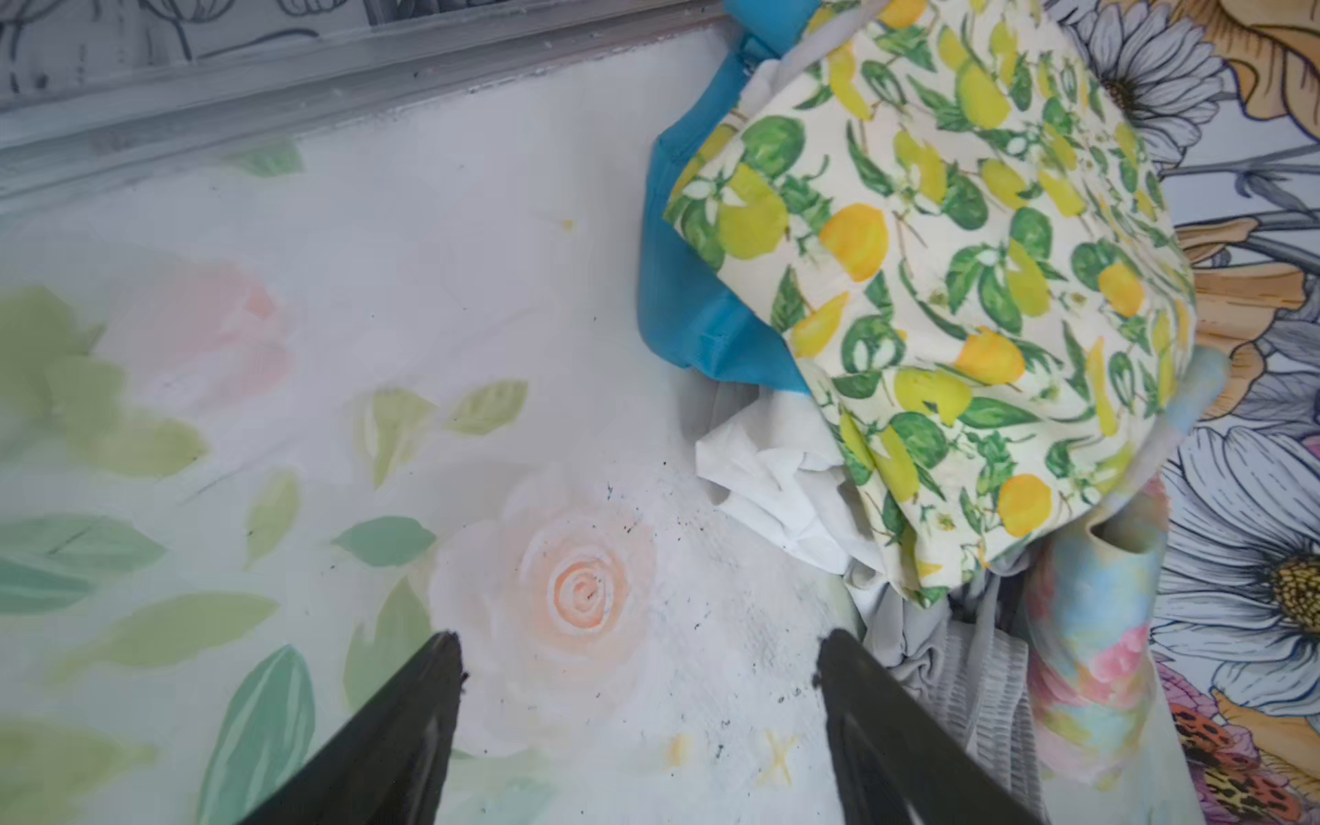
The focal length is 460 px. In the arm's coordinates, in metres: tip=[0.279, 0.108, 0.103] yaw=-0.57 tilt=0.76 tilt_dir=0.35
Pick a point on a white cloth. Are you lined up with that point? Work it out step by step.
White cloth: at (779, 492)
Where the gripper would land if lowered vertically: (516, 569)
Offset right in the picture ~ 0.099 m
Offset up in the picture ~ 0.025 m
Picture right, in the arm's axes = (cos(yaw), sin(yaw)) = (cos(-0.57), sin(-0.57)) = (0.842, -0.540)
Picture up, in the arm's axes = (-sin(yaw), cos(yaw)) = (0.540, 0.842)
Move = offset right * picture right + offset up * picture up = 0.099 * (0.842, -0.540) + 0.025 * (0.540, 0.842) = (0.097, -0.032) m
New position = tip + move = (0.279, 0.108) + (0.097, -0.032) = (0.376, 0.076) m
Length of the move = sqrt(0.097**2 + (-0.032)**2) = 0.102 m
Lined up (within 0.02 m)? 0.102 >= 0.02, so no
